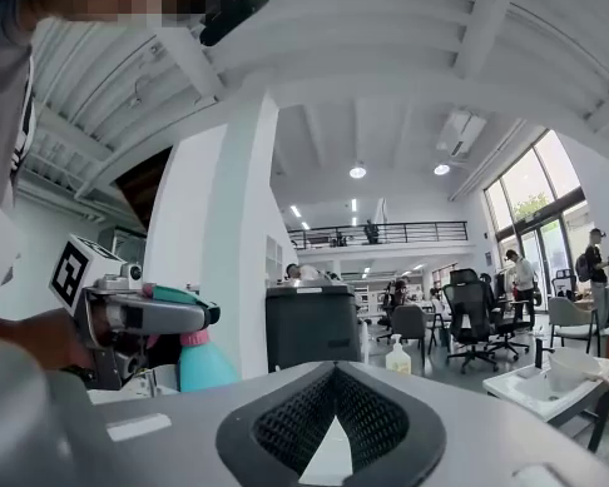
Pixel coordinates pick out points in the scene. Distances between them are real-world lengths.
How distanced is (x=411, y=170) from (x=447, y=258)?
3959 mm

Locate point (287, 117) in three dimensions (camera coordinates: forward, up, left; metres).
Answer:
(5.326, 3.816, 0.603)

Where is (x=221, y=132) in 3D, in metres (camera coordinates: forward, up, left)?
(2.195, 1.392, 1.062)

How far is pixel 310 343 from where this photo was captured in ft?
3.106

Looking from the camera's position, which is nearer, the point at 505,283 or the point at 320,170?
the point at 505,283

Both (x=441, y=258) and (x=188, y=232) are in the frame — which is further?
(x=441, y=258)

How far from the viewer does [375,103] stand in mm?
4447

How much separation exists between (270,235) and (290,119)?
4.419 meters

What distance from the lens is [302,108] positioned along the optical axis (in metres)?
5.009

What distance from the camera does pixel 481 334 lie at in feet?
4.436

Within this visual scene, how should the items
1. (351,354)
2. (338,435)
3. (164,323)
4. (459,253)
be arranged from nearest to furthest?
1. (164,323)
2. (338,435)
3. (351,354)
4. (459,253)

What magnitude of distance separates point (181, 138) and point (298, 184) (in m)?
6.415

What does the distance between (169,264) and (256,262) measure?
1.019 meters

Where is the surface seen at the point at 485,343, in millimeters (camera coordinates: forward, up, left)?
(1873, -1517, -2781)

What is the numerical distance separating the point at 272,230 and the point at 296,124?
4296 mm

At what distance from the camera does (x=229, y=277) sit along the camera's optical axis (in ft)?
2.597

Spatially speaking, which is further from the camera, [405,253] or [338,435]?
[405,253]

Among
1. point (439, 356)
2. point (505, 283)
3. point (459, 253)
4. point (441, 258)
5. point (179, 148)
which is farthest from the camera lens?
point (441, 258)

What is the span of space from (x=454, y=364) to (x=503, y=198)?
19.971 ft

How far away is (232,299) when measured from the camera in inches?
30.00

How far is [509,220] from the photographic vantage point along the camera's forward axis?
3.935m

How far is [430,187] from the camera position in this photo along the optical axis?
670.9 cm

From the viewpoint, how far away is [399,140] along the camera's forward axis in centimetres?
552.8
